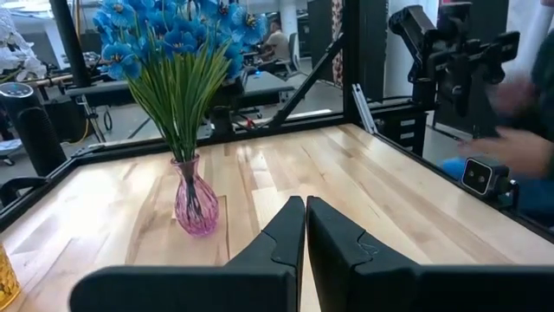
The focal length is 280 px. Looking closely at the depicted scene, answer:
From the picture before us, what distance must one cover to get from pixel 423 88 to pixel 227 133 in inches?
22.82

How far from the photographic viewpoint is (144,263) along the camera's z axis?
0.352 m

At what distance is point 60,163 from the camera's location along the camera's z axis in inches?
55.40

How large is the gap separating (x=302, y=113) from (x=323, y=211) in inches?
30.99

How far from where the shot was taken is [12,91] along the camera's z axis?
1.266m

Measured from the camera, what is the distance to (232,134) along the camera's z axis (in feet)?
2.466

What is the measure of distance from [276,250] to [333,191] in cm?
41.2

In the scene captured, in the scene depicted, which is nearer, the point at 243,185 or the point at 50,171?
the point at 243,185

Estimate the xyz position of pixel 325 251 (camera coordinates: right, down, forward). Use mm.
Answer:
(12, 25, 75)

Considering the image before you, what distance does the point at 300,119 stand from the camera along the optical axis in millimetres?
811

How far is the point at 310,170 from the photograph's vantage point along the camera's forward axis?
1.802ft

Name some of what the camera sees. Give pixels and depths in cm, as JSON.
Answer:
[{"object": "pink vase", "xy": [196, 204], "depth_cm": 37.4}]

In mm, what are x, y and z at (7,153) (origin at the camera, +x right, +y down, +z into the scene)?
(-3208, -56, 3273)

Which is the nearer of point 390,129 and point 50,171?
point 390,129

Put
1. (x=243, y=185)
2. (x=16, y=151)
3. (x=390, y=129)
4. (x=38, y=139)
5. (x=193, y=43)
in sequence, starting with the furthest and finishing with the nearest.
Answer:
(x=16, y=151), (x=38, y=139), (x=390, y=129), (x=243, y=185), (x=193, y=43)

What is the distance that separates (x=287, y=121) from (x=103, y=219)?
508 millimetres

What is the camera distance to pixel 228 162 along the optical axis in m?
0.626

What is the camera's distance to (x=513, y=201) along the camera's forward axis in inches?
14.69
